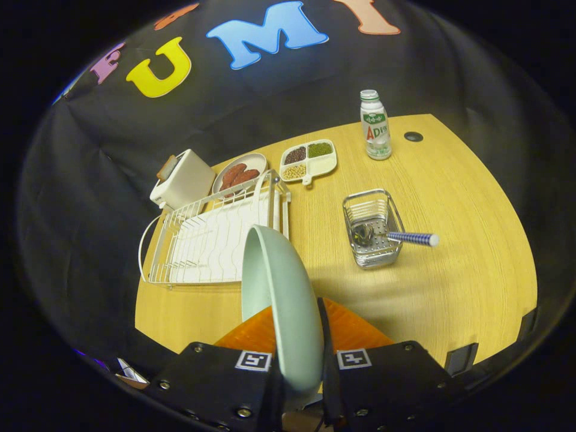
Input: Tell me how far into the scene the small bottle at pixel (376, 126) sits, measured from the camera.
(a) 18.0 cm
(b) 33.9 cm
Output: (b) 33.9 cm
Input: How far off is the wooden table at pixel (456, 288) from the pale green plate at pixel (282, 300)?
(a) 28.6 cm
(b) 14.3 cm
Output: (a) 28.6 cm
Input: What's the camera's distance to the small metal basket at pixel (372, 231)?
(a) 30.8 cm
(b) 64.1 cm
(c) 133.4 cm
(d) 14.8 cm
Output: (a) 30.8 cm
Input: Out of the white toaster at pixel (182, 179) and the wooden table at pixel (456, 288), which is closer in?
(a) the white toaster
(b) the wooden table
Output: (b) the wooden table
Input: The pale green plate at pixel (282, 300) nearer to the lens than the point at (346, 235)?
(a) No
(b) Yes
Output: (b) Yes
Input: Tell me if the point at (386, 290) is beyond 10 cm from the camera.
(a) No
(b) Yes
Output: (b) Yes
